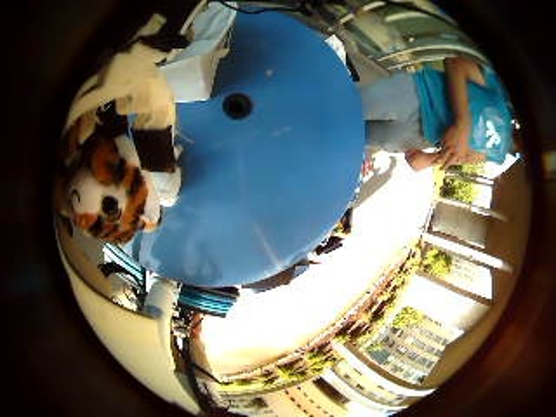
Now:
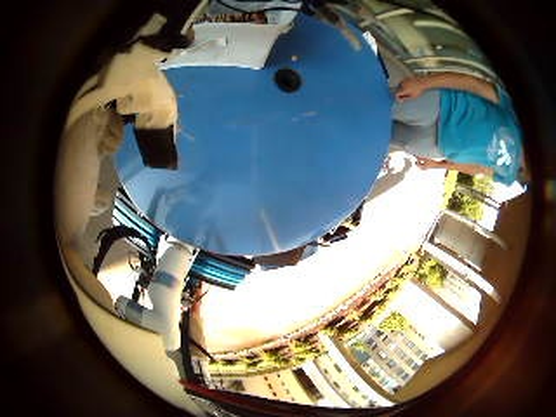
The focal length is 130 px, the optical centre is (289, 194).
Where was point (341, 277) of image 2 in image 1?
[343, 284]
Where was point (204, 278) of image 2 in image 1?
[193, 308]
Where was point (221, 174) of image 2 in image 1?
[184, 214]
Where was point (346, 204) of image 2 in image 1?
[324, 222]
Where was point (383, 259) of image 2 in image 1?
[383, 258]
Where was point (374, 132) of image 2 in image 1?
[344, 142]
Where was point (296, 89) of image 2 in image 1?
[248, 113]
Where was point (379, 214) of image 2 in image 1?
[370, 217]
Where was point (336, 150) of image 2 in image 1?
[302, 170]
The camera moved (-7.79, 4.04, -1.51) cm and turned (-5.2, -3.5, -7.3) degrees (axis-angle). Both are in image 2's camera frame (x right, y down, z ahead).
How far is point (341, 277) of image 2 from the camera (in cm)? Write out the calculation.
In image 1: (343, 284)
Lens distortion: too large to triangulate
Depth ≈ 271.6 cm
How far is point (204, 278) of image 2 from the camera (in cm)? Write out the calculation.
In image 1: (193, 308)
Lens distortion: too large to triangulate
Depth ≈ 41.1 cm
